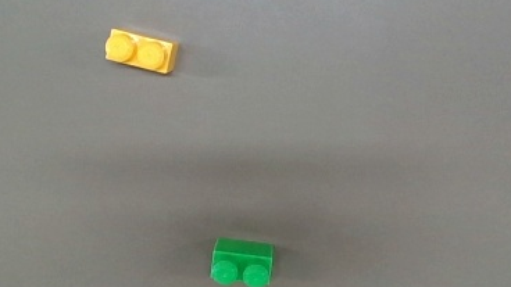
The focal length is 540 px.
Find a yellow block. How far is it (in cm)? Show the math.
Location: (132, 49)
Edge pixels: (106, 43), (175, 59)
Span in the image = √((175 − 106)² + (59 − 43)²) = 71 px
Real span ≈ 6.8 cm
Depth = focal length × real span / span in the image = 540 × 6.8 / 71 = 51.7 cm
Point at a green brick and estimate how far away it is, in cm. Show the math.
Location: (238, 259)
Edge pixels: (213, 260), (271, 267)
Span in the image = √((271 − 213)² + (267 − 260)²) = 58 px
Real span ≈ 6.0 cm
Depth = focal length × real span / span in the image = 540 × 6.0 / 58 = 55.9 cm
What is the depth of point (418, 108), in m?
0.575
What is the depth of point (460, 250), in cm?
59.8
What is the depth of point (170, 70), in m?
0.555
